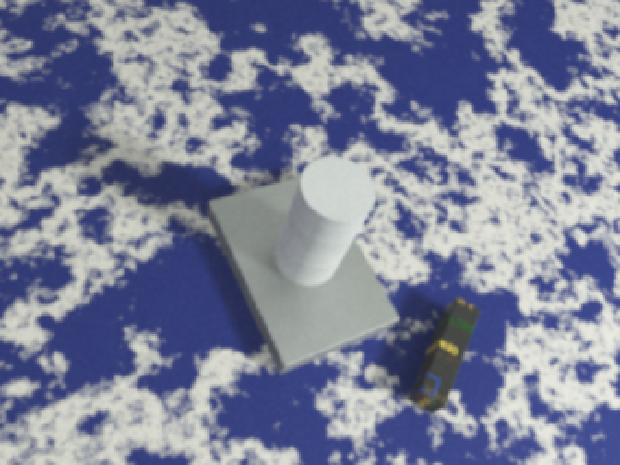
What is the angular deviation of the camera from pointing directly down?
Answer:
33°
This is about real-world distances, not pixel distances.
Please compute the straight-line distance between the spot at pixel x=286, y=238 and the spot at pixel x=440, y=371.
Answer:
10.1 cm
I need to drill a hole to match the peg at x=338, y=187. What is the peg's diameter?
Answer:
3.4 cm
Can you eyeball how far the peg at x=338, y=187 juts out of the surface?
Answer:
6.6 cm
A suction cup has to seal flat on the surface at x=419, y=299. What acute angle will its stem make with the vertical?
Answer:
0°
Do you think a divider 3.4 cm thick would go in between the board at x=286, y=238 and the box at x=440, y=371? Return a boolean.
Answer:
False
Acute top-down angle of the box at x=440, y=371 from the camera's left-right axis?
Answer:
63°
